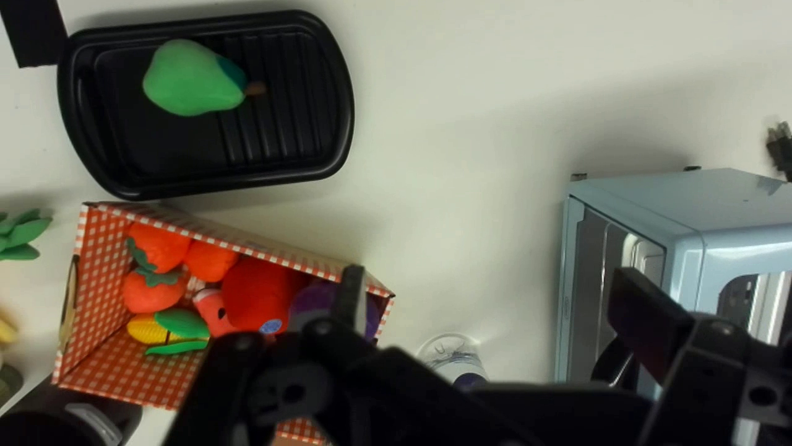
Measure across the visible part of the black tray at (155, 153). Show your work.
Real size ~ 25.2 cm
Edge pixels: (63, 119), (351, 92)
Size in the image = sqrt((351 - 63)**2 + (119 - 92)**2) = 289 px
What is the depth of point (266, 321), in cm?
42.8
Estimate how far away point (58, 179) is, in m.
0.441
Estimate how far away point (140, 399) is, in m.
0.421
